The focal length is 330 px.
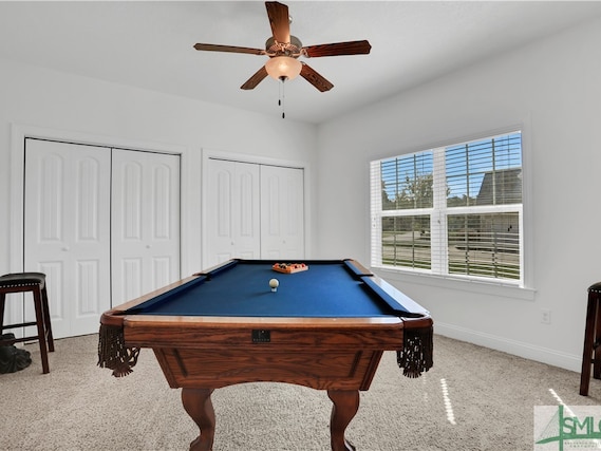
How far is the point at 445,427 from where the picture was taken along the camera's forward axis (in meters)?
1.78

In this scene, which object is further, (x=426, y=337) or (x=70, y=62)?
(x=70, y=62)

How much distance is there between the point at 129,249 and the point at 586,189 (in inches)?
164

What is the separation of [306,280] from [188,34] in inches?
84.3

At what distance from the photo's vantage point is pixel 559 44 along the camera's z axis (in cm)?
255

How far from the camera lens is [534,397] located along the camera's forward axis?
6.78 ft

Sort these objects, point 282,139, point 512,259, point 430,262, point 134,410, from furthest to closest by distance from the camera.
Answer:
point 282,139 → point 430,262 → point 512,259 → point 134,410

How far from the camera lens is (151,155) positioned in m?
3.75

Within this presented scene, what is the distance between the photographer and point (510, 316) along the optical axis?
112 inches

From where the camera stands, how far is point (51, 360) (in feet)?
8.90

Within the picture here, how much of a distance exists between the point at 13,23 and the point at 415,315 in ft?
11.1

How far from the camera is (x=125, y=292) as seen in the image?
3578 millimetres

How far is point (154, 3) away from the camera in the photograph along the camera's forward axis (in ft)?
7.39

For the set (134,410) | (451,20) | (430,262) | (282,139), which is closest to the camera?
(134,410)

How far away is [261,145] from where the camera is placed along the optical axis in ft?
14.8

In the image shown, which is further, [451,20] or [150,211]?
[150,211]

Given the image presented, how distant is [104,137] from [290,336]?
10.8 feet

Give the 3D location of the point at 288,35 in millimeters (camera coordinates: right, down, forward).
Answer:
(-70, -1154, 2011)

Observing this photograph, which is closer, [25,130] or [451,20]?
[451,20]

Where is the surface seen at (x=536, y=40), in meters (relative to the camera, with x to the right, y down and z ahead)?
(1.91, -1.50, 2.66)

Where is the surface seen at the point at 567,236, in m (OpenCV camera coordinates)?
(2.04, 0.08, 2.51)

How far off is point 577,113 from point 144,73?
376 centimetres

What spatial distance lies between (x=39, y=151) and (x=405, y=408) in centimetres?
378
